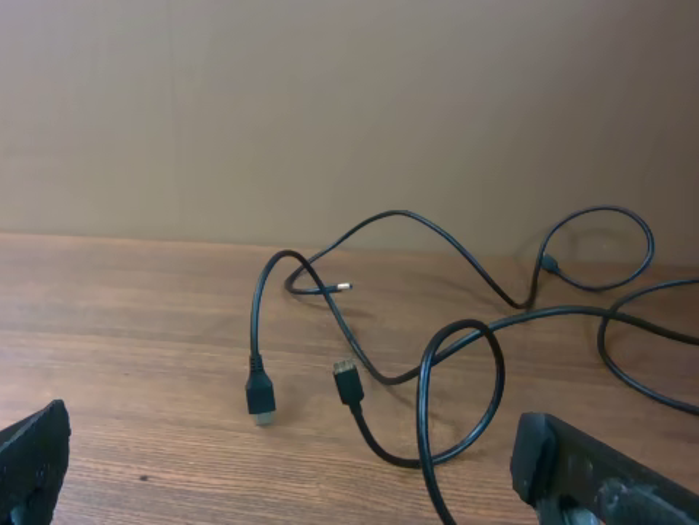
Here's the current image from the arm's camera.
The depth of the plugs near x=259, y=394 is 13 in.
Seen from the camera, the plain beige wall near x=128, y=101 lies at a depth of 22 in.
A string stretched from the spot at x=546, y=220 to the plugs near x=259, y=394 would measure 18 in.
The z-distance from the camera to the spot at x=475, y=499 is 12 in.
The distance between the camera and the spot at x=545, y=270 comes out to 24 in.
